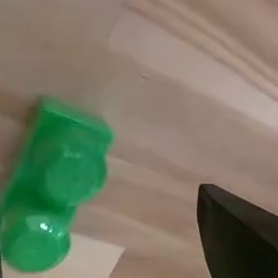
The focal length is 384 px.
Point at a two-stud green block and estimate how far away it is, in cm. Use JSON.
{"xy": [51, 185], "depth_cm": 13.5}
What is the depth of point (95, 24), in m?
0.155
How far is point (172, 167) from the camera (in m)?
0.188
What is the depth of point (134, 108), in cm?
17.2
